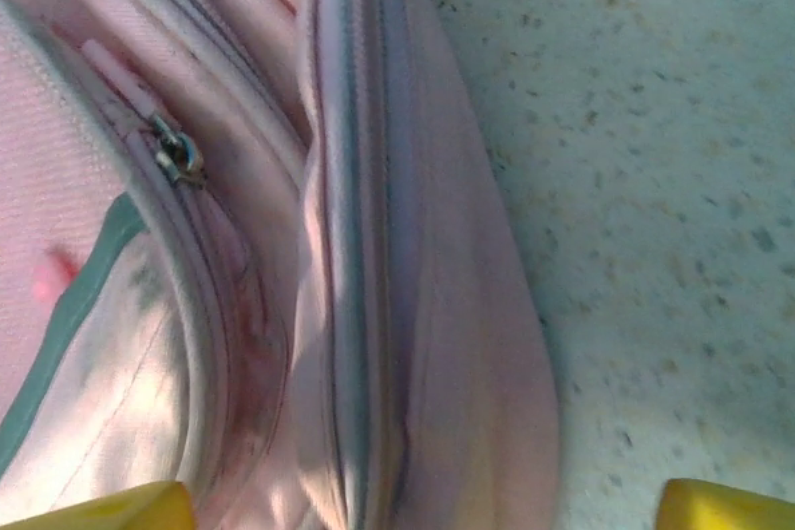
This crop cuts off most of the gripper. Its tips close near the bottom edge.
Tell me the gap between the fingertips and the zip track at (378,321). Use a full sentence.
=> The distance from the fingertips to the zip track at (378,321) is 3.5cm.
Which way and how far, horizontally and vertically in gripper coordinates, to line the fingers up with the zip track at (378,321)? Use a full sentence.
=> To center the zip track at (378,321) on the tool axis, the gripper moves 0.8cm left and 3.3cm up.
